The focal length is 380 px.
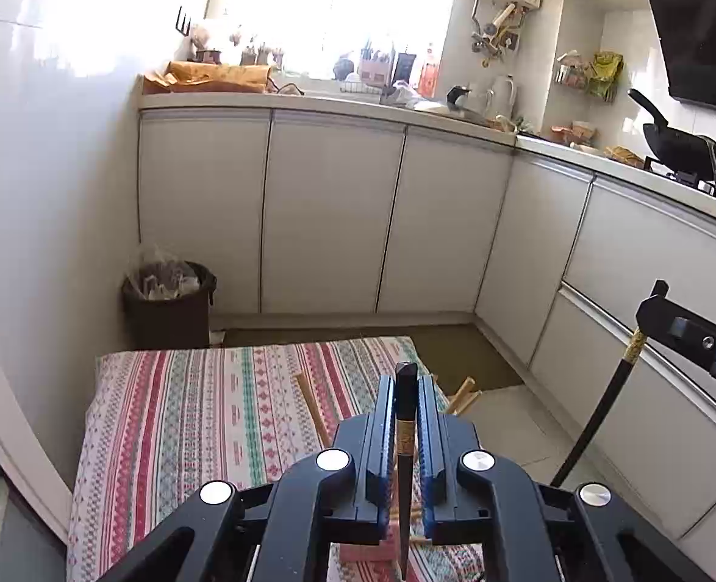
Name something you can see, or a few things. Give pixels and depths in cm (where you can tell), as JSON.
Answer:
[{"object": "dark trash bin", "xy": [167, 299]}, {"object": "black chopstick", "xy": [405, 507]}, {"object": "wok", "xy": [685, 150], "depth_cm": 65.4}, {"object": "pink basket", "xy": [365, 551], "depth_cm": 33.8}, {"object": "striped cloth", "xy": [195, 416], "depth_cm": 51.1}]

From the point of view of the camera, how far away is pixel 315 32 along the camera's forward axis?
4.613 ft

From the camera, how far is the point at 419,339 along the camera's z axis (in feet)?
4.443

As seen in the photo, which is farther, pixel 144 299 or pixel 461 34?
pixel 461 34

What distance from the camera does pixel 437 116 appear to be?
112.8cm

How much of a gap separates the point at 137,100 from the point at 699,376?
5.017 ft

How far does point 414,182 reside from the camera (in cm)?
114.3

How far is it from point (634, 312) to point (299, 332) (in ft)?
3.368

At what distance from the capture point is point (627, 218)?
726 millimetres

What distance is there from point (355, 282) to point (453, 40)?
1199mm

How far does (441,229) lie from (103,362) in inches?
41.82

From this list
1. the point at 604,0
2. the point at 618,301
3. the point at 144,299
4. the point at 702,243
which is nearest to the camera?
the point at 702,243

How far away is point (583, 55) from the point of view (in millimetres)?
1156

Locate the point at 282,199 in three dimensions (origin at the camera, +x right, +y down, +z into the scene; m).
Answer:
(-0.228, -0.268, 1.079)

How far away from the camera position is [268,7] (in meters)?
1.305

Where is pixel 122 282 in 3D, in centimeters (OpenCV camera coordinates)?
(-65.7, -2.4, 89.5)

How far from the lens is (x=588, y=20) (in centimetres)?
113.5
